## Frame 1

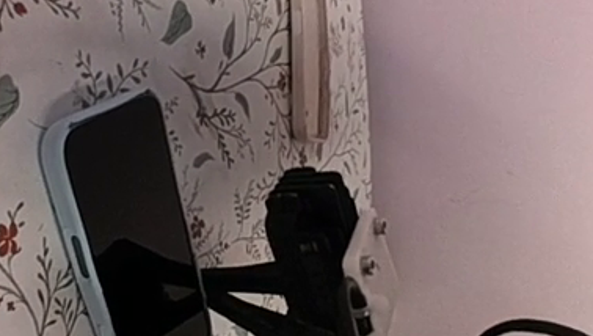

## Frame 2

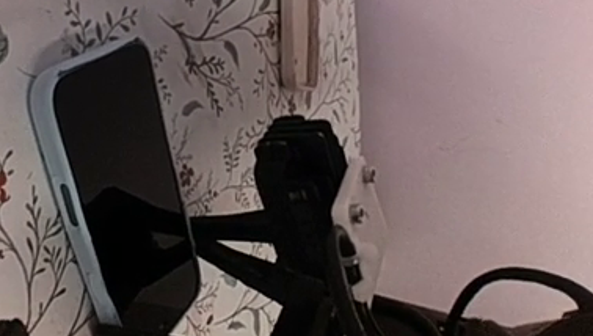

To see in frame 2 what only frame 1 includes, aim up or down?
up
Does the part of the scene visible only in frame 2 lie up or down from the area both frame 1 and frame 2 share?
down
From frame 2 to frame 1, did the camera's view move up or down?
up
